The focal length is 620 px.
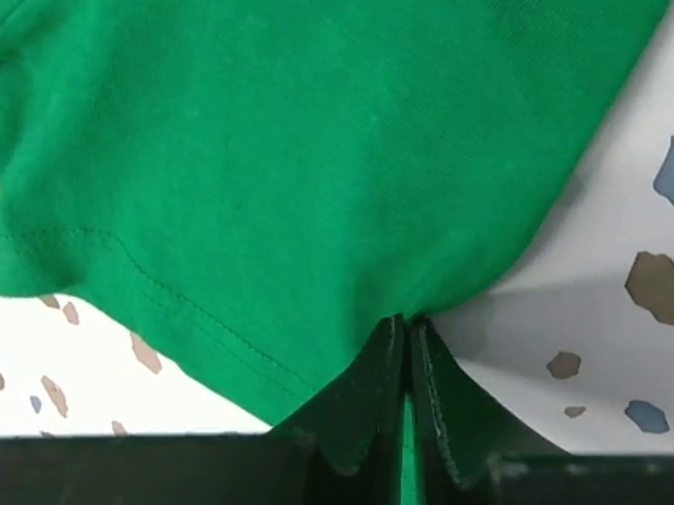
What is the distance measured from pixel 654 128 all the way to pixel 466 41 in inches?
1.47

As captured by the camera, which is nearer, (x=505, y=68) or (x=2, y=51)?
(x=505, y=68)

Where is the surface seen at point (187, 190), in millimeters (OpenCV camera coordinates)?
(-38, -16, 167)

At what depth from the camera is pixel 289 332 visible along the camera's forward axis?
0.558 ft

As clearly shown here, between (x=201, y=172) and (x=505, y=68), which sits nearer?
(x=505, y=68)

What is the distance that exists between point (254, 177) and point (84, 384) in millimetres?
137

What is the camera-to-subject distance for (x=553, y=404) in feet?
0.455

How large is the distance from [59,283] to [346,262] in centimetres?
10.8

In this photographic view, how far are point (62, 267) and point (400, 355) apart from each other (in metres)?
0.129

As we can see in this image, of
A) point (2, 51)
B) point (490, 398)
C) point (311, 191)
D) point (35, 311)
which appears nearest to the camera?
point (490, 398)

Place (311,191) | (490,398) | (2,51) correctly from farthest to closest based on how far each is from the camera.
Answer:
(2,51), (311,191), (490,398)

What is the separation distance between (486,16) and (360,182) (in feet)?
0.142

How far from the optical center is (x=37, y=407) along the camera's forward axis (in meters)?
0.275

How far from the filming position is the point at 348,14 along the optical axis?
12.4 cm

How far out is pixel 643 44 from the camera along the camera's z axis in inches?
3.87

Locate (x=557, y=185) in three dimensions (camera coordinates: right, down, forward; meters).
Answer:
(0.042, -0.013, 0.114)

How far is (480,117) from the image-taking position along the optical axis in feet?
0.385

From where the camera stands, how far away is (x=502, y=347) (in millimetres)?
140

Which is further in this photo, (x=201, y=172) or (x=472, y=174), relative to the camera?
(x=201, y=172)

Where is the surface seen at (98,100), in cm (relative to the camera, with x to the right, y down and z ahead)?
(-6.0, -3.9, 16.6)

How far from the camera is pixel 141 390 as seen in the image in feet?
0.745

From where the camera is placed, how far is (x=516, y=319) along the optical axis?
13.4 centimetres
